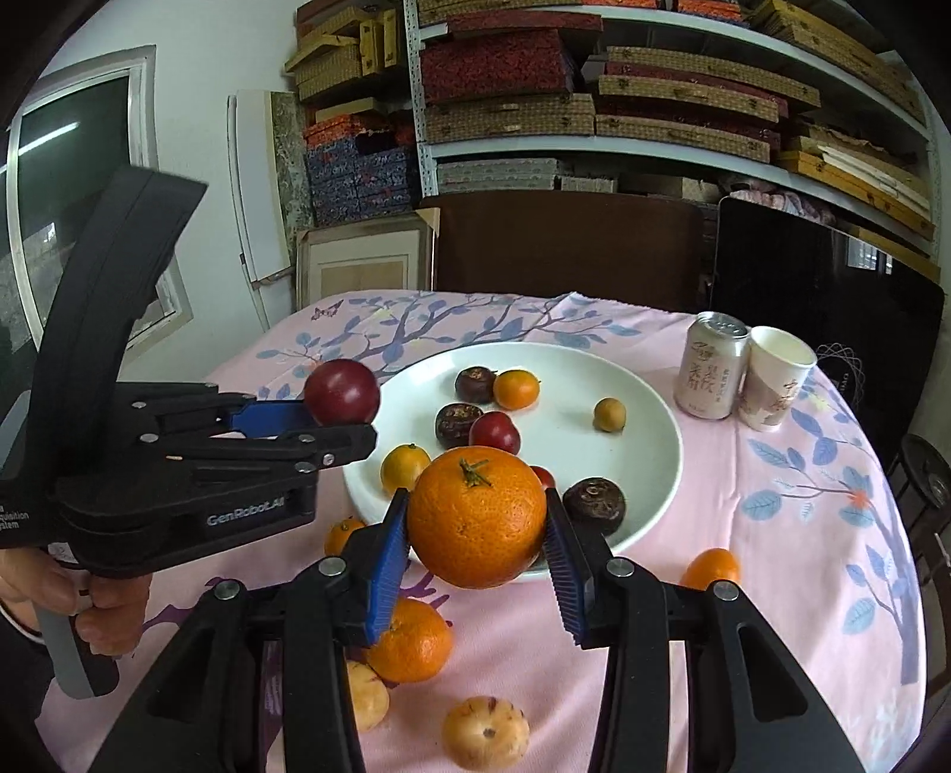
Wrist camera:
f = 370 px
Seen from the camera, the offset of the pale yellow round fruit at (x=490, y=720) from the white plate at (x=642, y=457) is 12 centimeters left, 10 centimeters down and 14 centimeters back.
Toward the white plate at (x=642, y=457), the small orange at (x=414, y=650) must move in the image in this vertical direction: up.
To get to the spot where the small orange at (x=414, y=650) is, the large orange at (x=476, y=503) should go, by the camera's axes, 3 centimeters left, 9 centimeters down and 4 centimeters forward.
